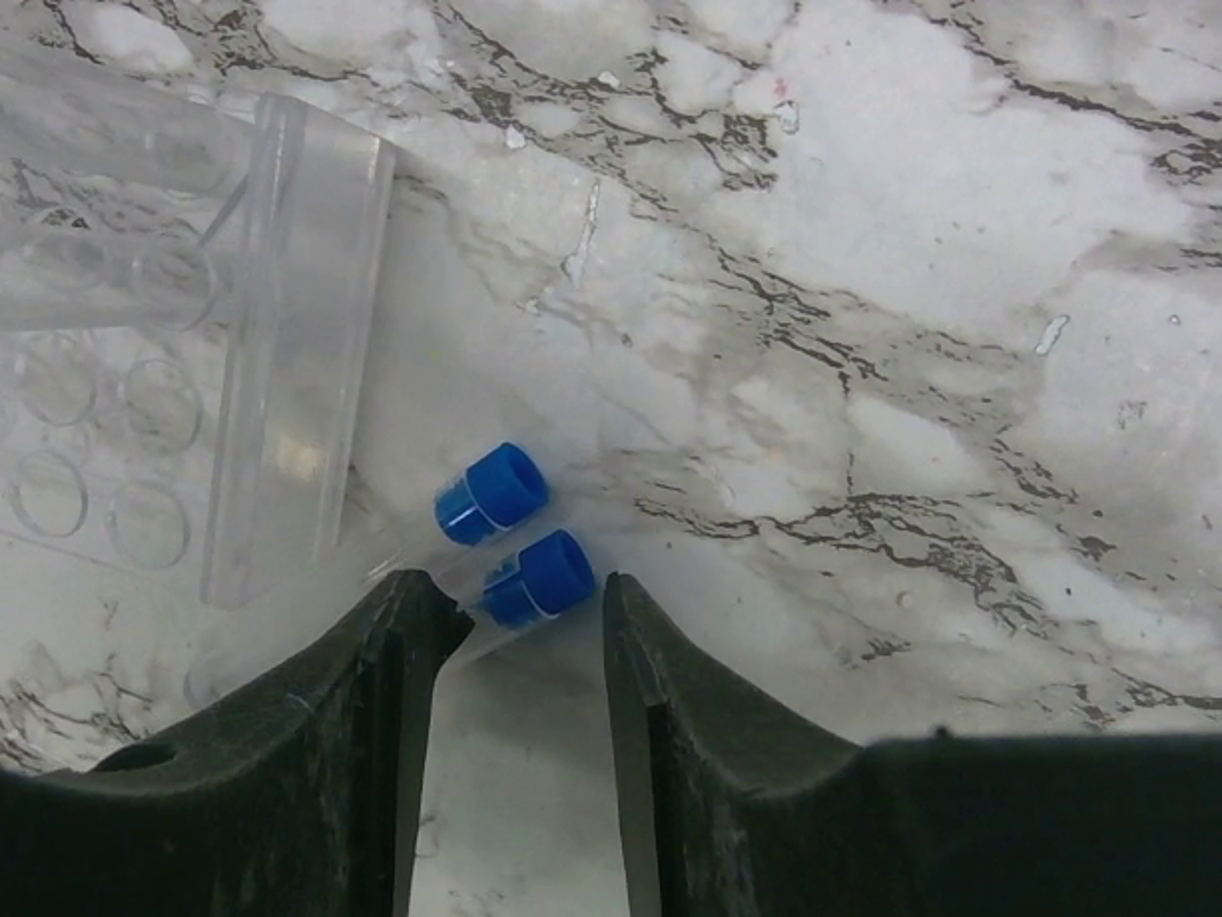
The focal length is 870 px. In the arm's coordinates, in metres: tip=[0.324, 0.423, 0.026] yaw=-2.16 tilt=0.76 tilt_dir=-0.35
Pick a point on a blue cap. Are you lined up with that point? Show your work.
Blue cap: pixel (499, 493)
Where the gripper would land if lowered vertically: (518, 593)
Gap right in the picture ≈ -0.002 m
Gap up in the picture ≈ 0.018 m
Picture right, in the arm's axes = (cos(yaw), sin(yaw)) = (cos(-2.16), sin(-2.16)) = (-0.556, -0.831)
Picture up, in the arm's axes = (-sin(yaw), cos(yaw)) = (0.831, -0.556)
Move = gap right · picture right + gap up · picture up = -0.002 · (-0.556, -0.831) + 0.018 · (0.831, -0.556) = (0.016, -0.008) m
New position = tip + move = (0.324, 0.423) + (0.016, -0.008) = (0.340, 0.415) m
Distance to move = √(0.016² + (-0.008)²) = 0.018 m
Lined up (within 0.02 m)? 0.018 < 0.02, so yes
